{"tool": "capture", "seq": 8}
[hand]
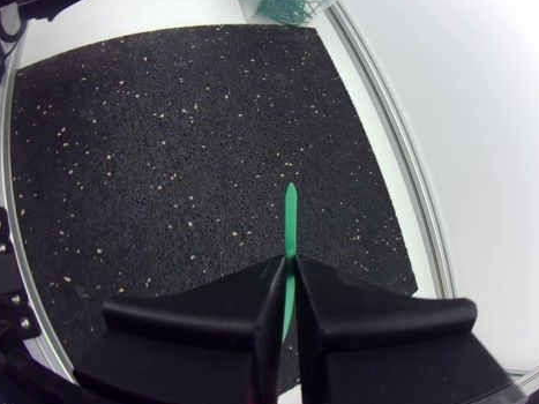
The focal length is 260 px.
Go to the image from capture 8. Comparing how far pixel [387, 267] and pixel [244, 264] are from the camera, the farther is pixel [387, 267].
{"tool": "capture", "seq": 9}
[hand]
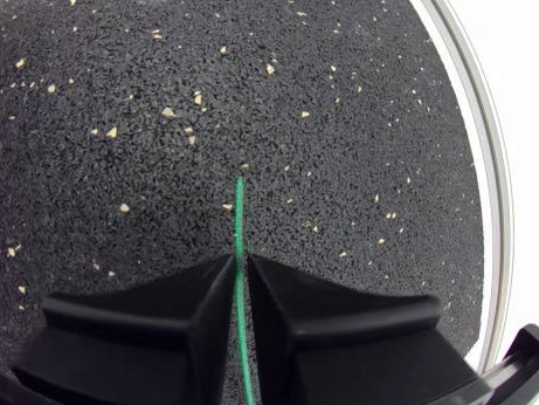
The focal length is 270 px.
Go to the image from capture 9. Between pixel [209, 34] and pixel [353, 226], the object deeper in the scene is pixel [353, 226].
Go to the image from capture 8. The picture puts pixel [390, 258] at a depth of 44 centimetres.
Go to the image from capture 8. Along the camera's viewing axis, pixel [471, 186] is 42 centimetres out.
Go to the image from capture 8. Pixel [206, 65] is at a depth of 36 centimetres.
